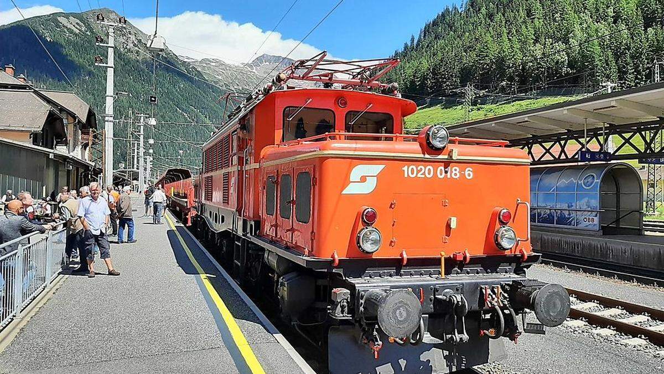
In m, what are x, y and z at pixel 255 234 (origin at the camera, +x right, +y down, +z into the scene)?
(-1.16, 0.71, 7.79)

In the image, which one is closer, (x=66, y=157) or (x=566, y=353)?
(x=566, y=353)

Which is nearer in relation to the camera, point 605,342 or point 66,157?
point 605,342

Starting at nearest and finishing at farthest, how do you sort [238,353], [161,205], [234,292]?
1. [238,353]
2. [234,292]
3. [161,205]

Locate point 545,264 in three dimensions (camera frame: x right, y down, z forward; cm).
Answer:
(623, 226, 1498)

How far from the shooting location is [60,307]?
7.51m

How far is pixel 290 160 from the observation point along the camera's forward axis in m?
6.23

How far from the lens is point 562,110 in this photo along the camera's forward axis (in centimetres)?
1465

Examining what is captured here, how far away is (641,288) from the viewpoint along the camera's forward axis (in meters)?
11.3

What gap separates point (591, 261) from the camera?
1519 centimetres

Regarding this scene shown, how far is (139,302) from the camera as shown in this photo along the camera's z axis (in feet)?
25.9

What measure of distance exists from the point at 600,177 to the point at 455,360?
12122 millimetres

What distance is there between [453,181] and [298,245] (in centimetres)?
191

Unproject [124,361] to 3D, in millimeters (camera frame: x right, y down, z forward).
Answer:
(-2173, 1823, 5383)

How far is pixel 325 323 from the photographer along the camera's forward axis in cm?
631

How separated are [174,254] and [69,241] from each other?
257cm

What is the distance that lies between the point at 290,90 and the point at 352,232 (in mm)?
2679

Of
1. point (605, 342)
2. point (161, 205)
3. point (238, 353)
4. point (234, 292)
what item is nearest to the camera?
point (238, 353)

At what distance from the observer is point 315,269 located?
529 centimetres

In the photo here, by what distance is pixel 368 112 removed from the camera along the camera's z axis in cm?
757

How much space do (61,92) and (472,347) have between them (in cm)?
4395

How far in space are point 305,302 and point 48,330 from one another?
10.7 ft

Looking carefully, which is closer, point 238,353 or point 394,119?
point 238,353
